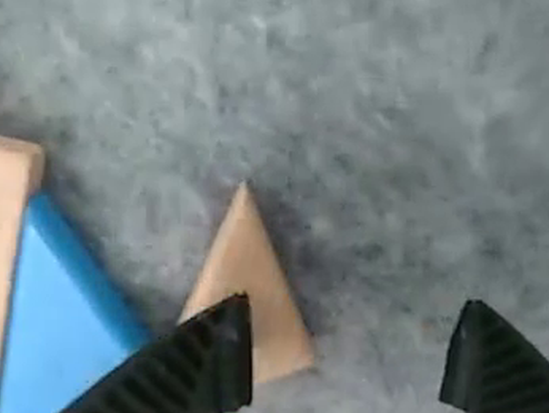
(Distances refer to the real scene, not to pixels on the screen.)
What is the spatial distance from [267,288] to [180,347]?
1.9 centimetres

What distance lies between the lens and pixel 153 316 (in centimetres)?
12.9

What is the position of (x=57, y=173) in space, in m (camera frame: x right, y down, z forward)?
(-0.037, -0.006, 0.122)

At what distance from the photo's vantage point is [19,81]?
0.388 ft

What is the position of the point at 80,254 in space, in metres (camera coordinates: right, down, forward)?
(-0.032, 0.008, 0.121)

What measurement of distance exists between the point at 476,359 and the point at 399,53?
1.93 inches

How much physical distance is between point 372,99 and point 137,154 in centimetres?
4.0

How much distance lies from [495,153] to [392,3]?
0.099 feet

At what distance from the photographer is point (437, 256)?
12.5cm

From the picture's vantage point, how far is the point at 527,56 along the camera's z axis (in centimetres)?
11.5

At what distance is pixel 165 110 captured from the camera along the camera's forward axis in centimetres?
11.9

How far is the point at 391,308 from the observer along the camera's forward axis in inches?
5.06

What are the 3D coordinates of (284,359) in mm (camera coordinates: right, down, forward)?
(2, 26, 123)

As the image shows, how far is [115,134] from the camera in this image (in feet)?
0.395

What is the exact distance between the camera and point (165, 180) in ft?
0.401

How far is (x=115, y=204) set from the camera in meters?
0.124

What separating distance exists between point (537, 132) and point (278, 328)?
0.177 ft
